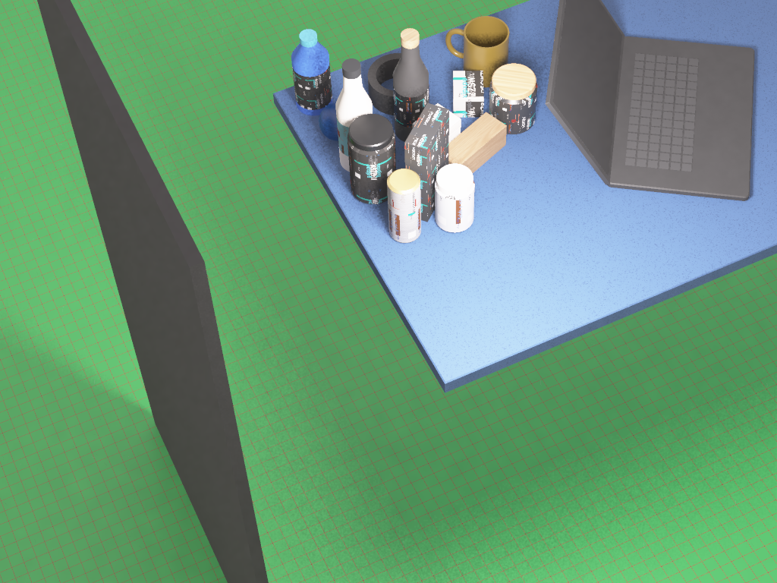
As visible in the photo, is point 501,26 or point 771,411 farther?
point 771,411

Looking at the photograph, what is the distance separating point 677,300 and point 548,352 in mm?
330

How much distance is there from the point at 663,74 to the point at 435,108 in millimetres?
496

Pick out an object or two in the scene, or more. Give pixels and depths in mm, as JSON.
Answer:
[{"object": "bottle", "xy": [409, 84], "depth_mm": 2660}, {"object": "can", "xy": [404, 205], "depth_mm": 2563}]

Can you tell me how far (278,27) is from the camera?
4189 millimetres

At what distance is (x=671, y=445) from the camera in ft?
11.230

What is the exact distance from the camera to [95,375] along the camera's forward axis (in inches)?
140.49

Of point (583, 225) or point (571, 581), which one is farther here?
point (571, 581)

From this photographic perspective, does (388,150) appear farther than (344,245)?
No

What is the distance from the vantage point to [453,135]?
8.903ft

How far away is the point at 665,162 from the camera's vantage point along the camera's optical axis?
271.7cm

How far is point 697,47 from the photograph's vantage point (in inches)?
113.11

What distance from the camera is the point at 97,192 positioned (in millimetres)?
2732

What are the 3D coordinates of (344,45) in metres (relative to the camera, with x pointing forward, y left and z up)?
(4.143, 0.114, 0.633)

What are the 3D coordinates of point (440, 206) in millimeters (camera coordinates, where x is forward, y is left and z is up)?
(2610, -84, 139)

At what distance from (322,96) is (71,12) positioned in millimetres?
638

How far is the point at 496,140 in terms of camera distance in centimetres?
272.8

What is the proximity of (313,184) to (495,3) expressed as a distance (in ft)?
2.492
